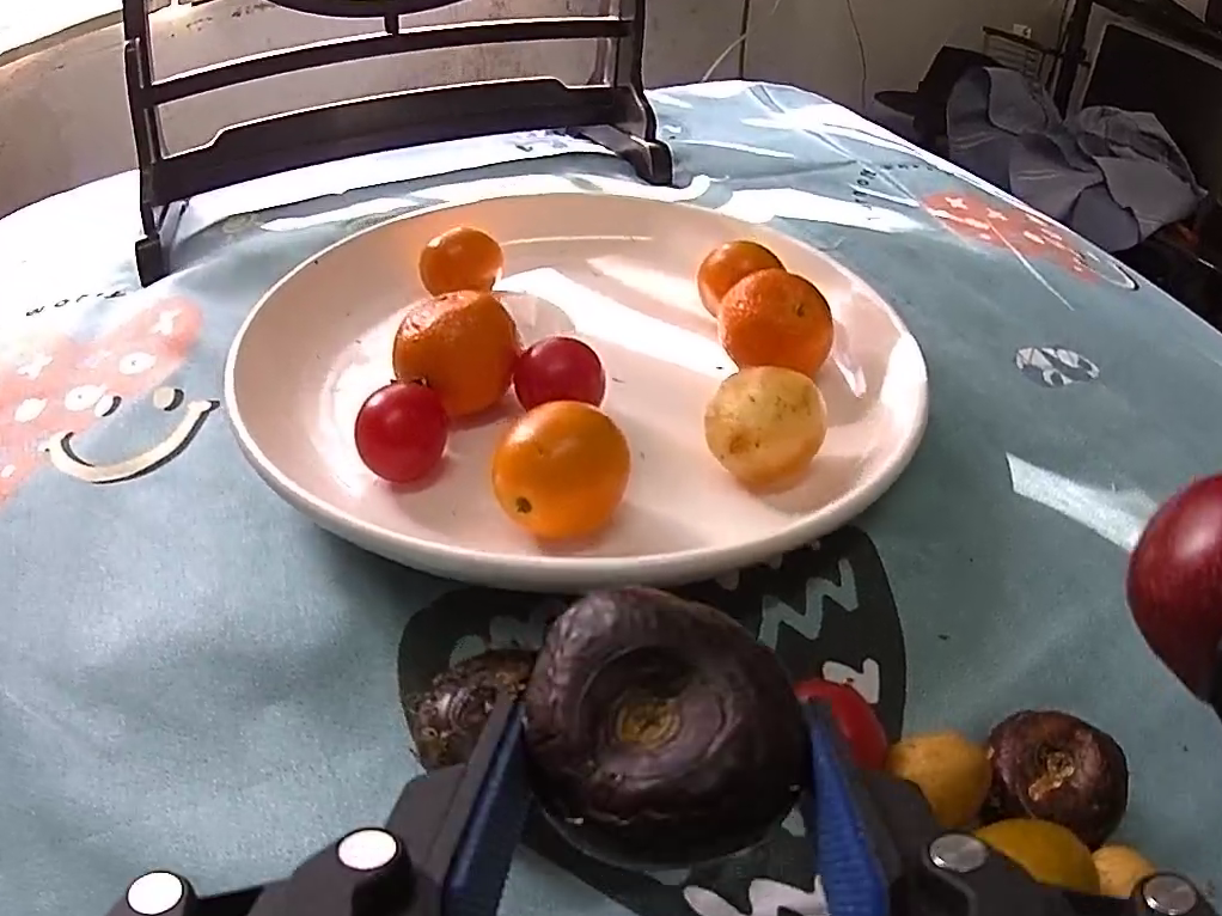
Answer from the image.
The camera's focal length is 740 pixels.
Prompt: Depth-wise, the dark brown wrinkled fruit seen at [663, 718] or the partly hidden red tomato seen at [404, 421]: which comes first?
Response: The dark brown wrinkled fruit is nearer the lens.

Prompt: Check whether the width of the dark brown wrinkled fruit seen at [663, 718] is under 0.02 metres. (yes/no)
Response: no

Prompt: Give me the depth of the white plate. [m]
Response: Depth: 0.346 metres.

